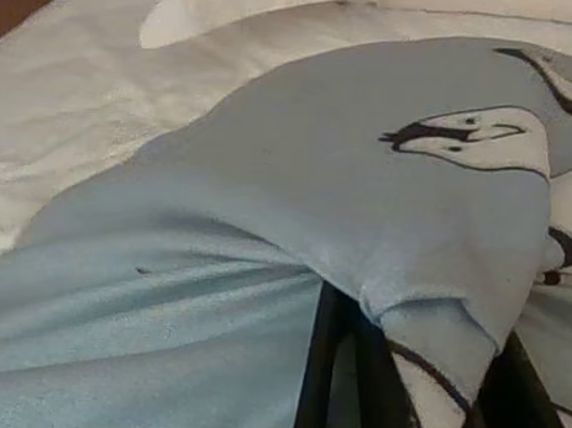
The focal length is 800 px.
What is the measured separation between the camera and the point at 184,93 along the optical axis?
93.4cm

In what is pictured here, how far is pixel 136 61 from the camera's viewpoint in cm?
99.1

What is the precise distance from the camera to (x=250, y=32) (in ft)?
3.330

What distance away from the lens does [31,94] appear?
0.959 metres

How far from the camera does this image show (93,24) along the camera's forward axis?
1067 millimetres

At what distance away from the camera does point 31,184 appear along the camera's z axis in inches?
32.83

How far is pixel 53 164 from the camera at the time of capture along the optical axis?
2.813 ft

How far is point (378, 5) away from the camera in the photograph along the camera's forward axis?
1.034 meters
